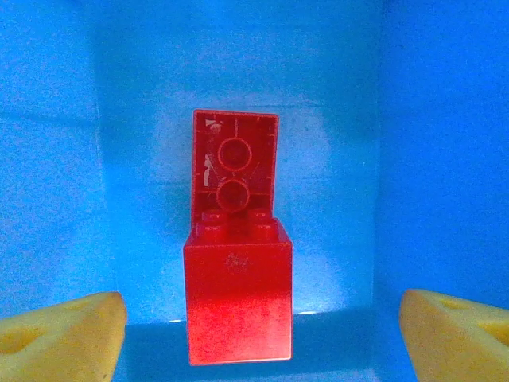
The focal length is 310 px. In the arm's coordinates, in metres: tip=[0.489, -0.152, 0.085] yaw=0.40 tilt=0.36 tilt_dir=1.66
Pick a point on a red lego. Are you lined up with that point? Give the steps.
Red lego: pixel (237, 294)
Where the gripper would land: (261, 301)
Gap right in the image ~ -0.006 m
Gap up in the image ~ 0.003 m
Image right, in the arm's axes = (cos(yaw), sin(yaw)) = (cos(0.40), sin(0.40)) = (0.921, 0.389)
Image up, in the arm's axes = (-sin(yaw), cos(yaw)) = (-0.389, 0.921)
Move = gap right * image right + gap up * image up = -0.006 * (0.921, 0.389) + 0.003 * (-0.389, 0.921) = (-0.007, 0.000) m
Target = tip + move = (0.489, -0.152) + (-0.007, 0.000) = (0.482, -0.152) m
Length of the move = sqrt((-0.007)**2 + 0.000**2) = 0.007 m
Lined up (within 0.02 m)? 0.007 < 0.02, so yes
